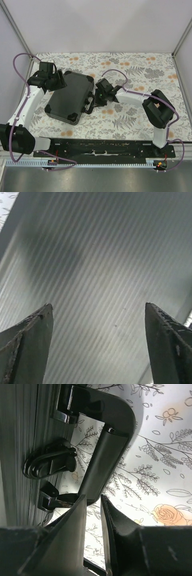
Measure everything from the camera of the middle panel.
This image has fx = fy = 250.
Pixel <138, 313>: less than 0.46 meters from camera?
yes
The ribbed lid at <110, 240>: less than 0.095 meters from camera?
no
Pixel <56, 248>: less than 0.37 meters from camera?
yes
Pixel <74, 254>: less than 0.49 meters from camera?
yes
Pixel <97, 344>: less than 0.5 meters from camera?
yes
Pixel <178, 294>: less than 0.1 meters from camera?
no
